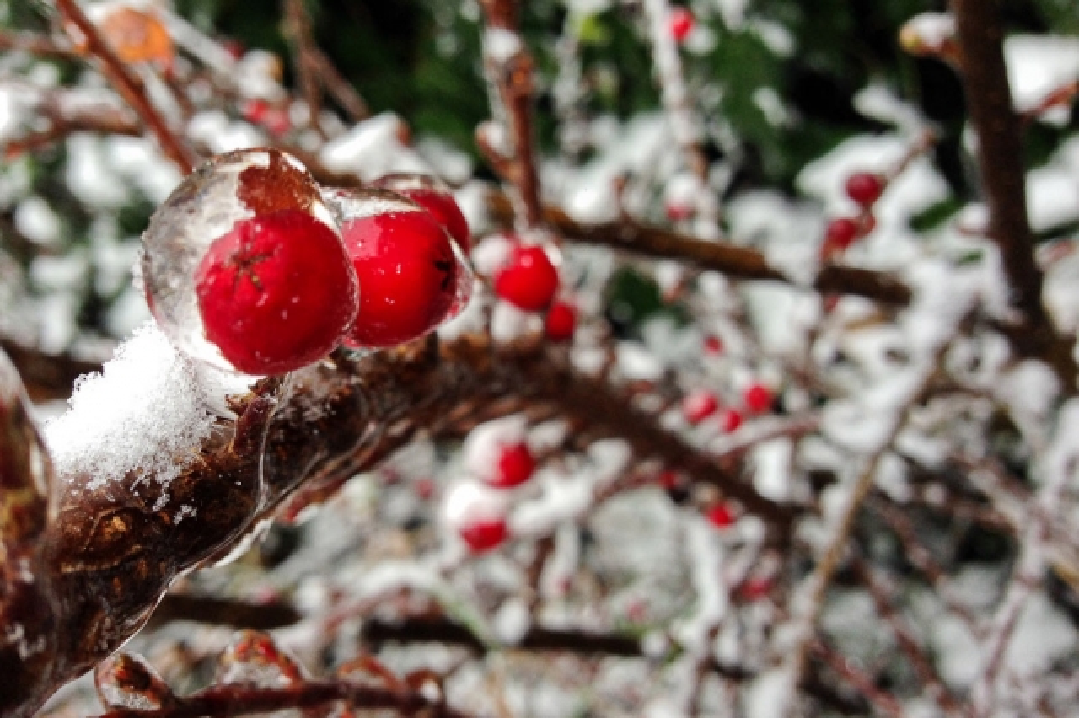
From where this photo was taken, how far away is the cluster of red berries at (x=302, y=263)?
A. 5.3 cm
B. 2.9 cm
A
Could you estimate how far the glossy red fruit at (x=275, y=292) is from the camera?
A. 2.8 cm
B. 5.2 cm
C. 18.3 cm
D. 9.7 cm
B
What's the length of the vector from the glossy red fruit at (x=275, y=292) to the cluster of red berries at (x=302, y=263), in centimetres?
0.2 cm
